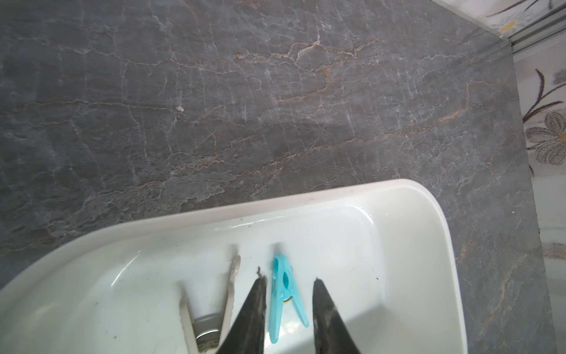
**Question:** Suppose a robot must pull the white rounded plastic storage box at (440, 220), not push it, so it lines up with the image centre. Which side of the white rounded plastic storage box at (440, 220) should the gripper hold, left or right?
**Answer:** Left

**Question:** If this picture were projected onto a screen, which side would the white rounded plastic storage box at (440, 220) be on for the audience in front: right or left?
**Answer:** Right

